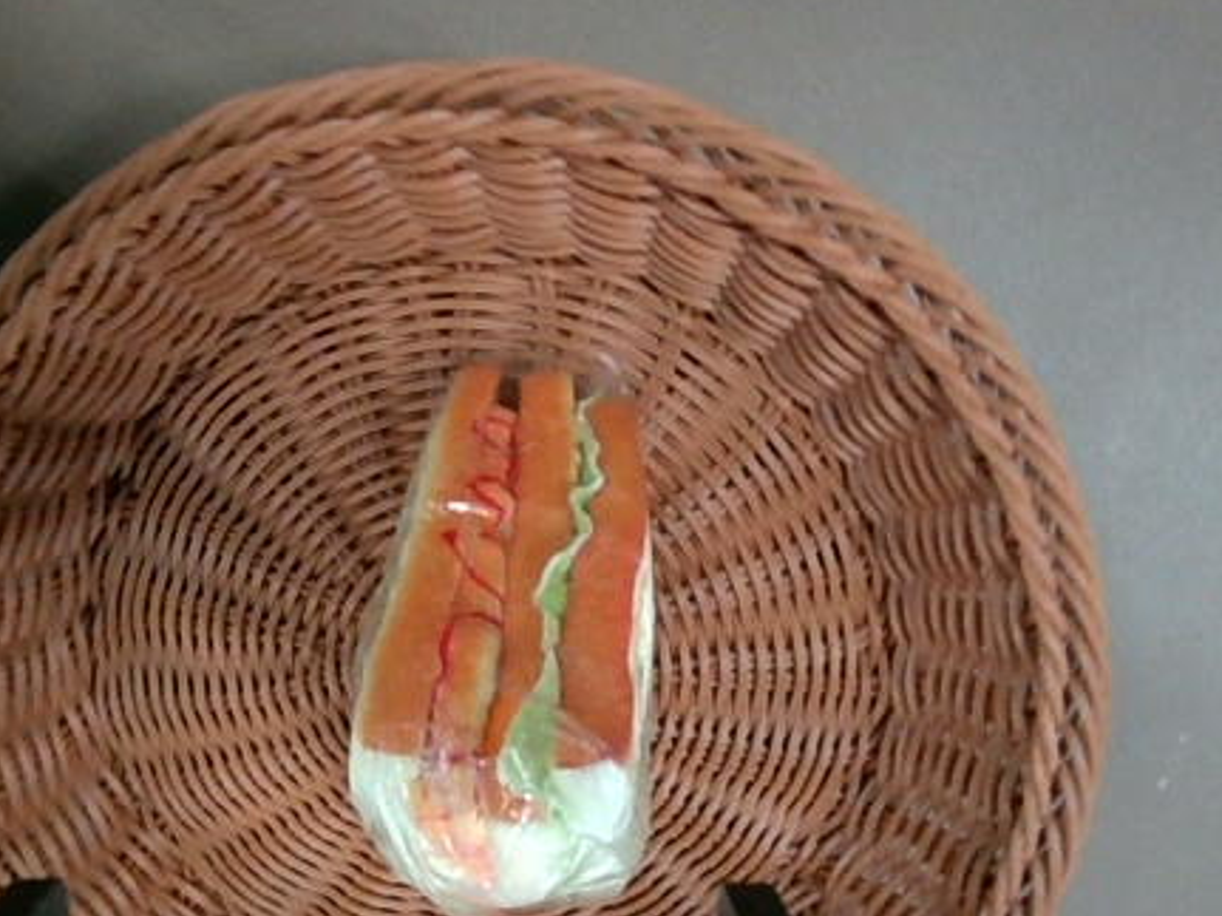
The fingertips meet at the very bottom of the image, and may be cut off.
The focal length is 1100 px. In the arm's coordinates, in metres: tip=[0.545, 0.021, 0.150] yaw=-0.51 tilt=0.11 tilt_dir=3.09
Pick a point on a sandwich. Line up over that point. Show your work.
Sandwich: at (520, 645)
Where the gripper would land: (423, 831)
Offset right in the image ≈ 0.014 m
Offset up in the image ≈ 0.028 m
Image right, in the arm's axes = (cos(yaw), sin(yaw)) = (cos(-0.51), sin(-0.51)) = (0.873, -0.488)
Image up, in the arm's axes = (-sin(yaw), cos(yaw)) = (0.488, 0.873)
Move = offset right × image right + offset up × image up = 0.014 × (0.873, -0.488) + 0.028 × (0.488, 0.873) = (0.026, 0.018) m
New position = tip + move = (0.545, 0.021) + (0.026, 0.018) = (0.571, 0.039) m
Distance to move = √(0.026² + 0.018²) = 0.032 m
Lined up already (within 0.02 m)? 0.032 ≥ 0.02, so no
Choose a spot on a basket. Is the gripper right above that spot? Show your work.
Basket: at (137, 560)
Where the gripper would land: (423, 831)
Offset right in the image ≈ -0.096 m
Offset up in the image ≈ 0.020 m
Image right, in the arm's axes = (cos(yaw), sin(yaw)) = (cos(-0.51), sin(-0.51)) = (0.873, -0.488)
Image up, in the arm's axes = (-sin(yaw), cos(yaw)) = (0.488, 0.873)
Move = offset right × image right + offset up × image up = -0.096 × (0.873, -0.488) + 0.020 × (0.488, 0.873) = (-0.074, 0.064) m
New position = tip + move = (0.545, 0.021) + (-0.074, 0.064) = (0.471, 0.085) m
Distance to move = √((-0.074)² + 0.064²) = 0.098 m
Lined up (within 0.02 m)? 0.098 ≥ 0.02, so no
